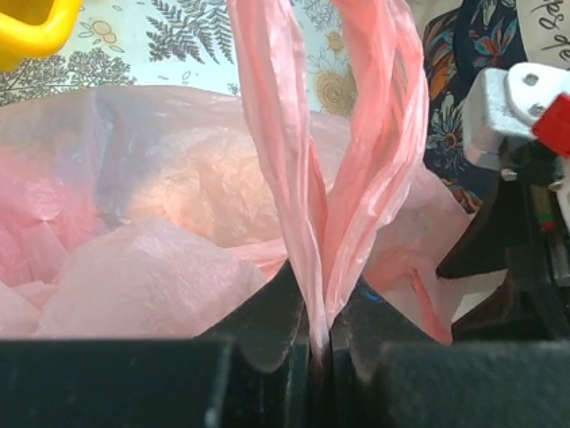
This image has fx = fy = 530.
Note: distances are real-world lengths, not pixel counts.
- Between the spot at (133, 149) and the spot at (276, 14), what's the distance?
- Best guess: 0.183 meters.
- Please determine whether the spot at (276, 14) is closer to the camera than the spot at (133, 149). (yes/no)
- yes
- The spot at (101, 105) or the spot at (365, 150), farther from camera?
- The spot at (101, 105).
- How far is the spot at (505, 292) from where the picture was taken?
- 0.253 meters from the camera.
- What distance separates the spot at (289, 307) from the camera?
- Its depth is about 0.096 meters.
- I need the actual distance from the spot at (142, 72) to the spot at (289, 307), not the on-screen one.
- Around 0.290 meters.
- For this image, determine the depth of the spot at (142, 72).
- I'd say 0.349 meters.
